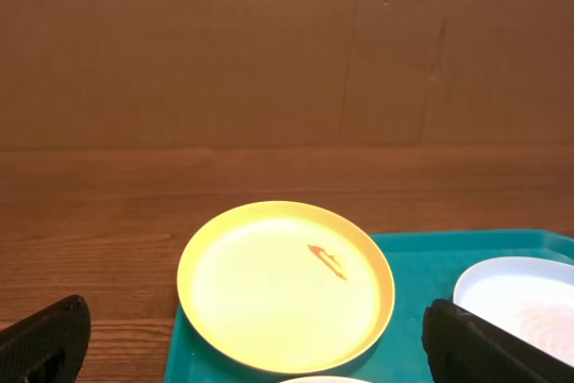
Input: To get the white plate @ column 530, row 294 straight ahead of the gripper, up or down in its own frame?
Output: Move down.
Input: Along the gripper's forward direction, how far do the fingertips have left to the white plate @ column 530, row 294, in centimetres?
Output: The white plate @ column 530, row 294: 16.7 cm.
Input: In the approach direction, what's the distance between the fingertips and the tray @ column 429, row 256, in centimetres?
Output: Still 22.1 cm.
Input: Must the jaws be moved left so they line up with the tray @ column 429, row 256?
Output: No.
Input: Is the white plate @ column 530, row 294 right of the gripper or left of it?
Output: Confirmed: right.
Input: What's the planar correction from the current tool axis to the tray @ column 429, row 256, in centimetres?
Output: Shift 17.9 cm right and 14.5 cm down.
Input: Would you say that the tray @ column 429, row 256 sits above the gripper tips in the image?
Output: Yes.
